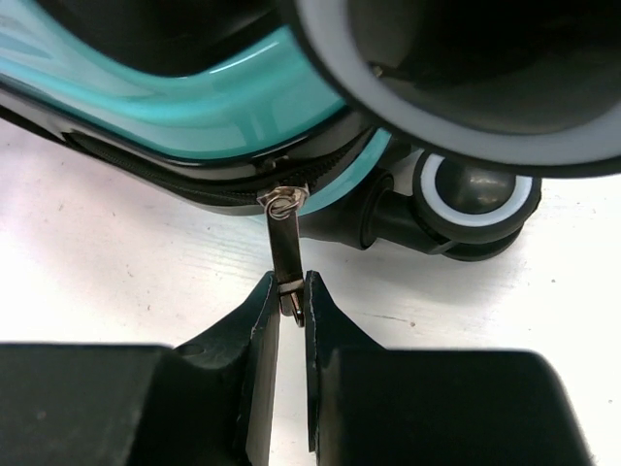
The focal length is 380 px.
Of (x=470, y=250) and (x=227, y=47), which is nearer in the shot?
(x=227, y=47)

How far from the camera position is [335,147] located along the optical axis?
0.117 metres

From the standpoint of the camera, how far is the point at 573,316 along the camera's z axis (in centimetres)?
17.8

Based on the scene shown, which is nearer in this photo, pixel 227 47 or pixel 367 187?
pixel 227 47

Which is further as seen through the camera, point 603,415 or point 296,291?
point 603,415

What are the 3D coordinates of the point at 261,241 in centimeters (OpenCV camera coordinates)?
(-3.3, 0.2, 25.2)

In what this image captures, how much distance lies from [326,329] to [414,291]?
0.129m

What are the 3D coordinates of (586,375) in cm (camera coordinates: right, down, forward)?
(12.5, 6.2, 17.0)

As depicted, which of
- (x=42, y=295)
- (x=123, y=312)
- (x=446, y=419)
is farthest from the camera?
(x=42, y=295)

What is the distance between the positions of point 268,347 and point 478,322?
0.135m

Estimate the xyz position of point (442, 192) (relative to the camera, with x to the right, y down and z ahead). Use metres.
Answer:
(0.058, -0.020, 0.166)

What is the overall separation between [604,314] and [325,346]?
164 millimetres

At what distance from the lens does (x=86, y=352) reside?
0.034 metres

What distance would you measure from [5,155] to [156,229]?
0.234m

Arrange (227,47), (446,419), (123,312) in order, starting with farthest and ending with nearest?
(123,312)
(227,47)
(446,419)

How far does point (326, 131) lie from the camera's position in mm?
107

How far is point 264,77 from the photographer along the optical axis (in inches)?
3.47

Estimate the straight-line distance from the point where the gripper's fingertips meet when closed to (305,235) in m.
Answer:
0.066

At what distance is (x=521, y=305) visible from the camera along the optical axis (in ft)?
0.614

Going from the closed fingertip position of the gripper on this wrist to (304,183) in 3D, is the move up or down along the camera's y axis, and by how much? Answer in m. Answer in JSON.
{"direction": "up", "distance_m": 0.035}

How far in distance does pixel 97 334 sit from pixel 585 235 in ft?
1.049

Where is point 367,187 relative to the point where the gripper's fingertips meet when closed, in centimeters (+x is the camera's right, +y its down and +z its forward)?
(3.4, -4.1, 3.5)

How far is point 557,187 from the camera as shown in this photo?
19.4 centimetres

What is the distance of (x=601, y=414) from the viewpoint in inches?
6.47

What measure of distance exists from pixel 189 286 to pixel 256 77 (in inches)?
7.99

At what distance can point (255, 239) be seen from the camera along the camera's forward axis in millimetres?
254

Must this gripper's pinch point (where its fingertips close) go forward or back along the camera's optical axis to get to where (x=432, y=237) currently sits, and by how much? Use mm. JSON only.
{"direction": "forward", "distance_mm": 26}
